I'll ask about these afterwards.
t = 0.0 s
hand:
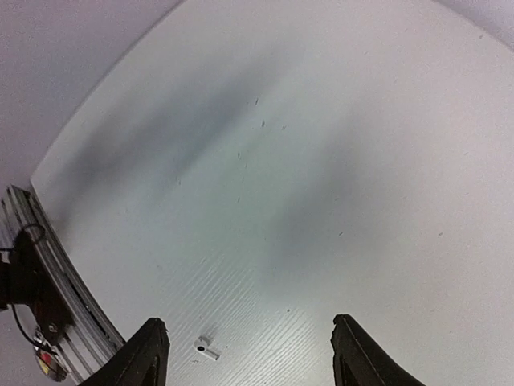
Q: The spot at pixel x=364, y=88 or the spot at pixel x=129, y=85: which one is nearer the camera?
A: The spot at pixel x=364, y=88
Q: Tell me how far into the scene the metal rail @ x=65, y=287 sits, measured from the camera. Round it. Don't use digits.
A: Thirty-two centimetres
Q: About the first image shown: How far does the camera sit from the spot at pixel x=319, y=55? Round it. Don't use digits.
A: Thirty-four centimetres
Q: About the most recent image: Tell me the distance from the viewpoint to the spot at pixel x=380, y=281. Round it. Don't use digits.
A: Twenty-five centimetres
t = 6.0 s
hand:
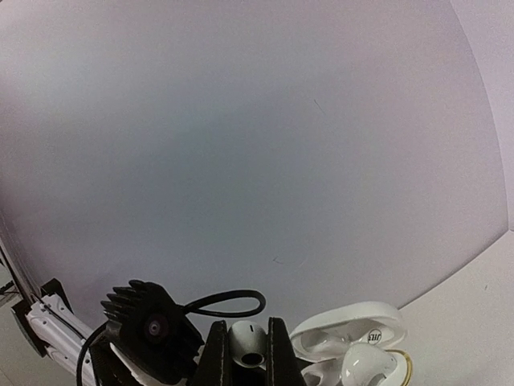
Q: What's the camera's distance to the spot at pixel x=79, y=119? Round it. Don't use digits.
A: Forty centimetres
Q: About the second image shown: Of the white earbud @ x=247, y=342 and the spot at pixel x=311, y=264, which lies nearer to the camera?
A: The white earbud @ x=247, y=342
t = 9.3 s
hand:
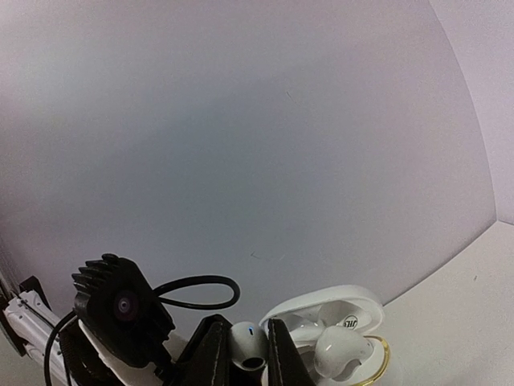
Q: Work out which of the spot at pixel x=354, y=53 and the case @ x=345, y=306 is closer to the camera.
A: The case @ x=345, y=306
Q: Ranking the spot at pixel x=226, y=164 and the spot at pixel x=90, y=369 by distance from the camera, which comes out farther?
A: The spot at pixel x=226, y=164
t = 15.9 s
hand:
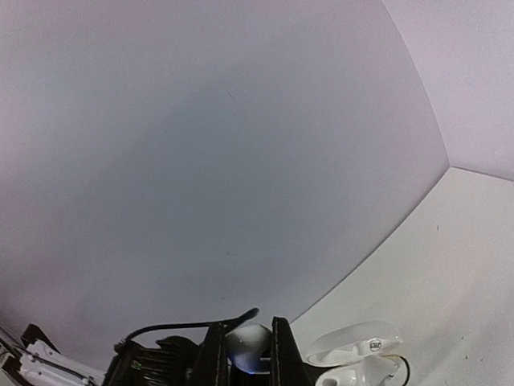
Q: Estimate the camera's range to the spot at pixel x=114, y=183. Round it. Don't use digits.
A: Thirty-nine centimetres
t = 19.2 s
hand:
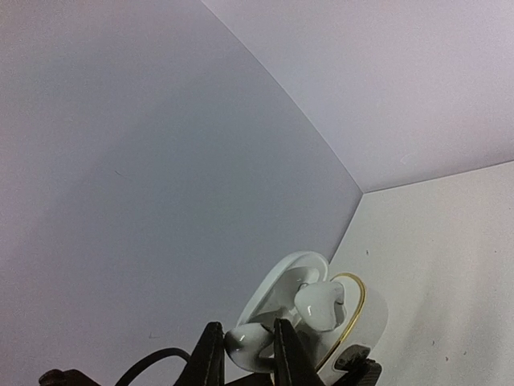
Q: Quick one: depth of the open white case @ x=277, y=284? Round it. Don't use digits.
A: Ten centimetres
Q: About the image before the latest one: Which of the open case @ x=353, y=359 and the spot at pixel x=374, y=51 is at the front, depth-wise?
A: The open case @ x=353, y=359
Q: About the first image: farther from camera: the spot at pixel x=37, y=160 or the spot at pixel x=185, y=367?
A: The spot at pixel x=37, y=160
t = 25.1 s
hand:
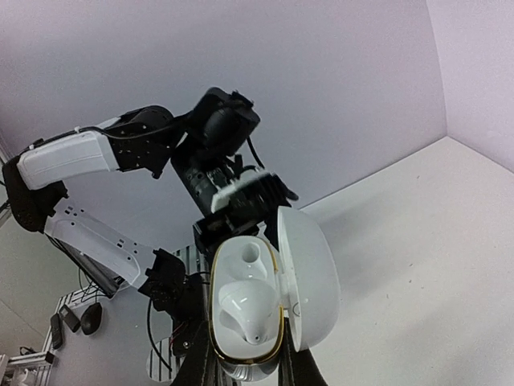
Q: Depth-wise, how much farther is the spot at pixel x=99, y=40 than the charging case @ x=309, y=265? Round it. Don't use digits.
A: Thirty-four centimetres
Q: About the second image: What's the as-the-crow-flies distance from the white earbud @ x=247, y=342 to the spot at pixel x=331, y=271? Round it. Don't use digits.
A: Forty-two centimetres
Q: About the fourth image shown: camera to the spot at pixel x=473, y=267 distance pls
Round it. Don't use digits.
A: Thirty-seven centimetres
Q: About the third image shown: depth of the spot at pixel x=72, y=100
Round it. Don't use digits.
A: Thirty-eight centimetres
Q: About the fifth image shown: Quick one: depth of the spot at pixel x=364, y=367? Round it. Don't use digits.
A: Nine centimetres
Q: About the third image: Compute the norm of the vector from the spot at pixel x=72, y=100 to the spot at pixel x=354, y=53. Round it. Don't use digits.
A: Forty-nine centimetres
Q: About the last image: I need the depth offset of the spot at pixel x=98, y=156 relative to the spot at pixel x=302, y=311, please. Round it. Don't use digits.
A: Twenty-four centimetres
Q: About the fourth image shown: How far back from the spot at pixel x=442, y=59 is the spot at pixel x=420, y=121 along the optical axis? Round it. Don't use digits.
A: Eleven centimetres
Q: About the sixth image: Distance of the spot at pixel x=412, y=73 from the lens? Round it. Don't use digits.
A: Fifty-five centimetres
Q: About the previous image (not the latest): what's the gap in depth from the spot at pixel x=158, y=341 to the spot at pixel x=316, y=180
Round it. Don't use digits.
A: Twenty-four centimetres
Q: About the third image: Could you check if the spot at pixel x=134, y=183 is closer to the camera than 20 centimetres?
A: No
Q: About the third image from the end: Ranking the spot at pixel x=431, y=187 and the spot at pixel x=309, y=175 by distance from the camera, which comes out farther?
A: The spot at pixel x=431, y=187
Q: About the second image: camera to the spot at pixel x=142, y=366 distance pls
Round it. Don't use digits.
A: Ten centimetres
